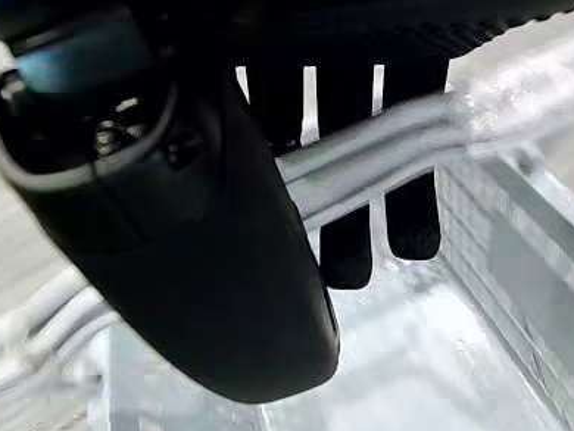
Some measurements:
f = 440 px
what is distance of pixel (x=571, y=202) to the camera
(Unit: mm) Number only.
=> 221
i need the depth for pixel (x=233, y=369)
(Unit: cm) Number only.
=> 8.5
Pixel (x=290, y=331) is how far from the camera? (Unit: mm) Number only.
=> 82
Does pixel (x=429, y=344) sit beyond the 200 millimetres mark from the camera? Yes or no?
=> yes
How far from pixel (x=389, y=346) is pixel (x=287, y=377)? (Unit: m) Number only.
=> 0.324
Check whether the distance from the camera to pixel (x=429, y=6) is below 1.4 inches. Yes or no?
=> no
